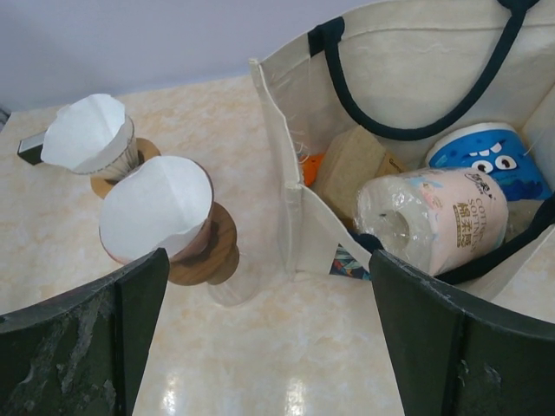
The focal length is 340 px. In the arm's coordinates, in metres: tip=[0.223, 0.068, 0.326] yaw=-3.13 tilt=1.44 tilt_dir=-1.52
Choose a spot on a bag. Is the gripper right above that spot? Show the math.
Bag: at (416, 53)
Going straight down, the gripper lands at: (333, 362)
Error right in the image ≈ 0.126 m
Error up in the image ≈ 0.258 m
Image right, in the arm's axes = (cos(yaw), sin(yaw)) = (cos(-3.13), sin(-3.13)) = (-1.000, -0.012)
Image up, in the arm's axes = (-sin(yaw), cos(yaw)) = (0.012, -1.000)
Move = error right * image right + error up * image up = 0.126 * (-1.000, -0.012) + 0.258 * (0.012, -1.000) = (-0.123, -0.260) m
New position = tip + move = (0.223, 0.068) + (-0.123, -0.260) = (0.100, -0.192) m
Length of the move = sqrt((-0.123)^2 + (-0.260)^2) = 0.288 m
Lined up (within 0.02 m)? 0.288 >= 0.02, so no
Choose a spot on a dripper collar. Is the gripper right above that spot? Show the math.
Dripper collar: at (224, 247)
Going straight down, the gripper lands at: (333, 362)
Error right in the image ≈ -0.092 m
Error up in the image ≈ 0.093 m
Image right, in the arm's axes = (cos(yaw), sin(yaw)) = (cos(-3.13), sin(-3.13)) = (-1.000, -0.012)
Image up, in the arm's axes = (-sin(yaw), cos(yaw)) = (0.012, -1.000)
Move = error right * image right + error up * image up = -0.092 * (-1.000, -0.012) + 0.093 * (0.012, -1.000) = (0.093, -0.092) m
New position = tip + move = (0.223, 0.068) + (0.093, -0.092) = (0.316, -0.024) m
Length of the move = sqrt(0.093^2 + (-0.092)^2) = 0.131 m
Lined up (within 0.02 m)? 0.131 >= 0.02, so no
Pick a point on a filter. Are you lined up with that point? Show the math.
Filter: at (156, 208)
Going straight down, the gripper lands at: (333, 362)
Error right in the image ≈ -0.146 m
Error up in the image ≈ 0.118 m
Image right, in the arm's axes = (cos(yaw), sin(yaw)) = (cos(-3.13), sin(-3.13)) = (-1.000, -0.012)
Image up, in the arm's axes = (-sin(yaw), cos(yaw)) = (0.012, -1.000)
Move = error right * image right + error up * image up = -0.146 * (-1.000, -0.012) + 0.118 * (0.012, -1.000) = (0.147, -0.116) m
New position = tip + move = (0.223, 0.068) + (0.147, -0.116) = (0.370, -0.048) m
Length of the move = sqrt(0.147^2 + (-0.116)^2) = 0.187 m
Lined up (within 0.02 m)? 0.187 >= 0.02, so no
